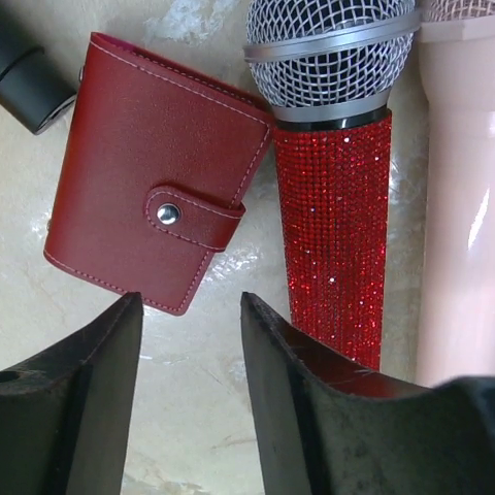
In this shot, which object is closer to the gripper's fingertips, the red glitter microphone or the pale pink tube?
The red glitter microphone
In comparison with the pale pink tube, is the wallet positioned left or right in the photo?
Left
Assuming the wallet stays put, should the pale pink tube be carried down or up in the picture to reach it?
Down
